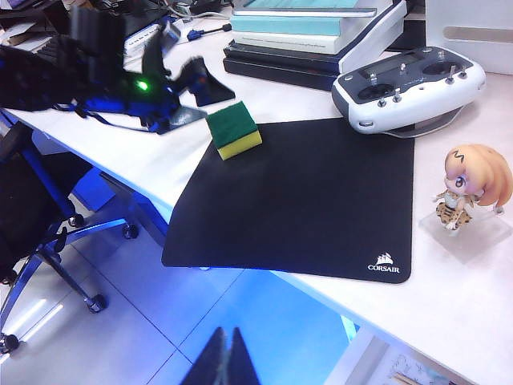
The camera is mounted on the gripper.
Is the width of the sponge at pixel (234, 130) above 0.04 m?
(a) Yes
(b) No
a

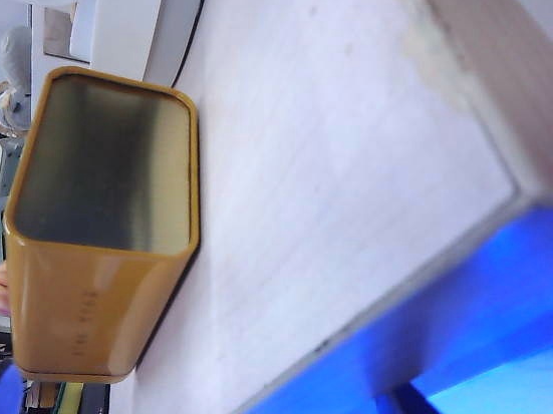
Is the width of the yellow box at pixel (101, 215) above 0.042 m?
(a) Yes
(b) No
a

